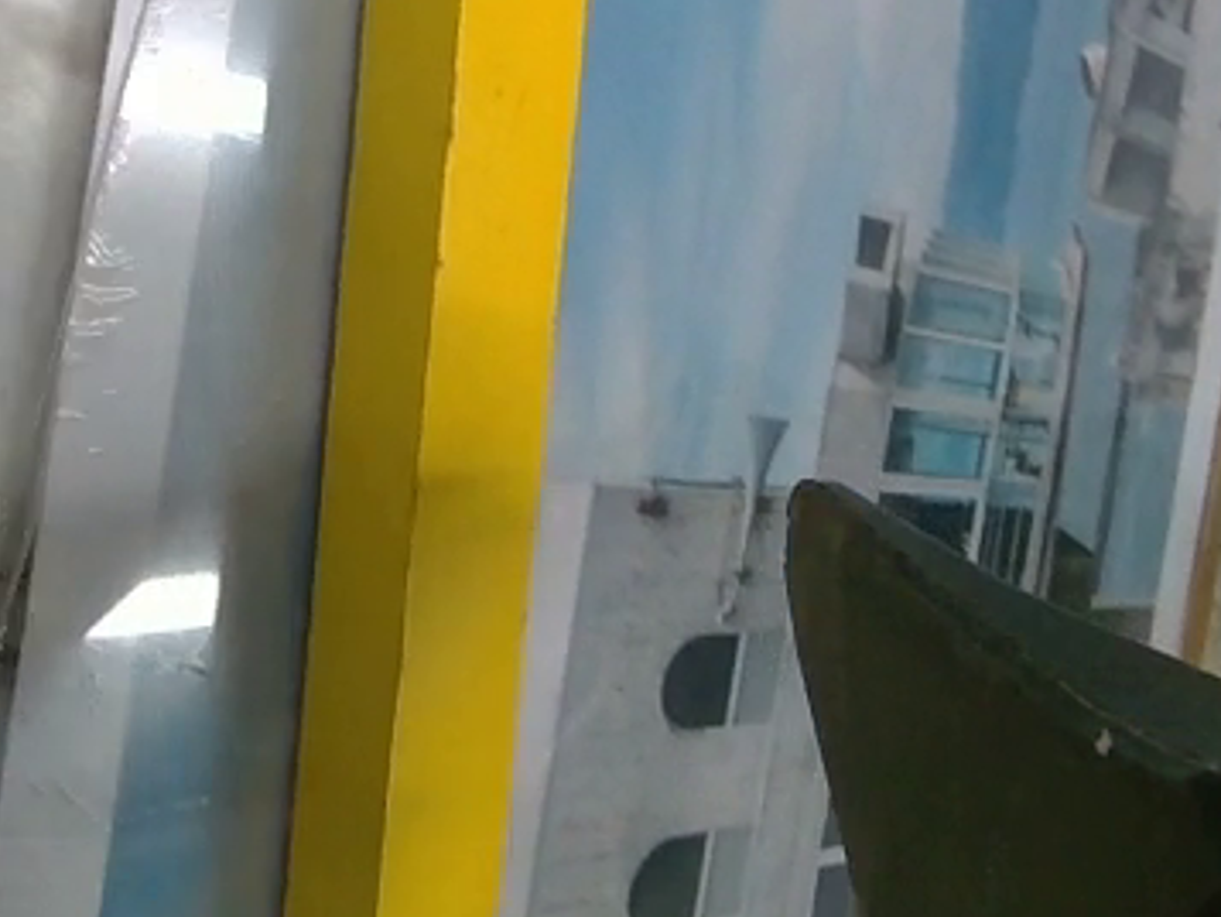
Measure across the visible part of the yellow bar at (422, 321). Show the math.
Physical size ~ 2.7 cm
Edge pixels: (341, 314), (549, 333)
Apparent size = sqrt((549 - 341)**2 + (333 - 314)**2) = 209 px
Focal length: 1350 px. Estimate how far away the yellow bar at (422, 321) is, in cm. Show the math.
Depth = focal length * physical size / apparent size = 1350 * 2.7 / 209 = 17.4 cm
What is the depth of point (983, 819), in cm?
9.4
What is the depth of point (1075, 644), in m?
0.096
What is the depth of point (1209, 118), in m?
0.315
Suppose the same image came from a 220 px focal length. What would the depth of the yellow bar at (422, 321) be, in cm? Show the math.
Depth = focal length * physical size / apparent size = 220 * 2.7 / 209 = 2.8 cm
